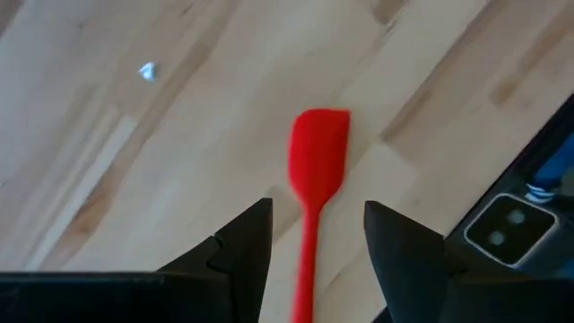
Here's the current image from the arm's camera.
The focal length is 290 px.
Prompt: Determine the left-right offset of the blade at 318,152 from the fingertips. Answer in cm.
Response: right by 1.0 cm

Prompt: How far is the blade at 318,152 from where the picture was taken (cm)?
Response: 19.5 cm

